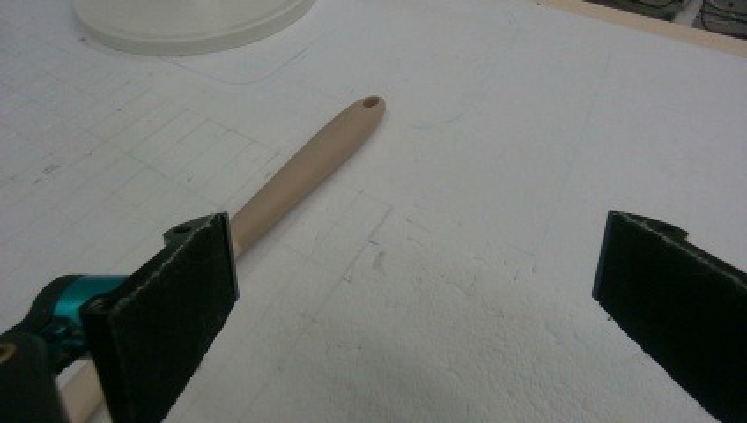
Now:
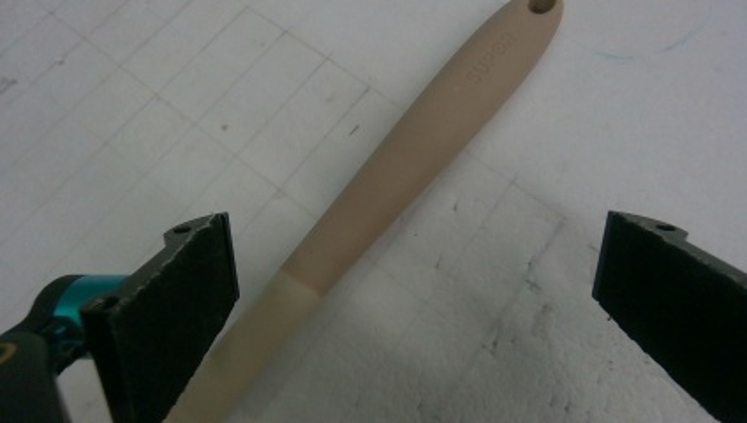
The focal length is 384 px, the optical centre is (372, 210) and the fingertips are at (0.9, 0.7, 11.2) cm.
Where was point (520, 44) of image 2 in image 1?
[357, 121]
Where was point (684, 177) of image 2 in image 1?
[461, 181]
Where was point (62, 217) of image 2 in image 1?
[78, 236]
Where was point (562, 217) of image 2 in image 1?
[390, 206]
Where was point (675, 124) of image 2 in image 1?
[455, 156]
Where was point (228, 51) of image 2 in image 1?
[194, 141]
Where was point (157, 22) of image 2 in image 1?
[152, 130]
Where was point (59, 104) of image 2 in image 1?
[85, 175]
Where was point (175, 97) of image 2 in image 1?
[159, 166]
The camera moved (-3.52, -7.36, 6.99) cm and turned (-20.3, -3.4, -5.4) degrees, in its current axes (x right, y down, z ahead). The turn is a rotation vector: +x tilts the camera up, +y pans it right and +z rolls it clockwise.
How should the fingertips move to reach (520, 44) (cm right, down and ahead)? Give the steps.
In image 1: (357, 121)
Lens distortion: small
Corrected for the turn = (357, 121) rotated by (20.3, 3.4, 5.4) degrees = (396, -43)
Disparity in x = 396 − 520 = -124 px
Pixels from centre = 396 − 372 = 24 px
Depth = (focal length × move right − pixels from centre × move ahead) / disparity = (384 × (-3.52) − 24 × 6.99) / (-124) = (-1351.68 − 167.76) / (-124) = -1519.44 / (-124) = 12.3 cm
Right of the camera = (x − centre x) × depth / focal length = (520 − 372) × 12.3 / 384 = 4.7 cm
Down from the camera = (y − centre y) × depth / focal length = (44 − 210) × 12.3 / 384 = -5.3 cm
Offset = (right, down, depth) − fingertips = (4.7, -5.3, 12.3) − (0.9, 0.7, 11.2) = (3.8, -6.0, 1.1) cm
Between the fingers? no
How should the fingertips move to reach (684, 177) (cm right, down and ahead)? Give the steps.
In image 1: (461, 181)
Lens distortion: small
Corrected for the turn = (461, 181) rotated by (20.3, 3.4, 5.4) degrees = (505, 44)
Disparity in x = 505 − 684 = -179 px
Pixels from centre = 505 − 372 = 133 px
Depth = (focal length × move right − pixels from centre × move ahead) / disparity = (384 × (-3.52) − 133 × 6.99) / (-179) = (-1351.68 − 929.67) / (-179) = -2281.35 / (-179) = 12.7 cm
Right of the camera = (x − centre x) × depth / focal length = (684 − 372) × 12.7 / 384 = 10.3 cm
Down from the camera = (y − centre y) × depth / focal length = (177 − 210) × 12.7 / 384 = -1.1 cm
Offset = (right, down, depth) − fingertips = (10.3, -1.1, 12.7) − (0.9, 0.7, 11.2) = (9.4, -1.8, 1.5) cm
Between the fingers? no
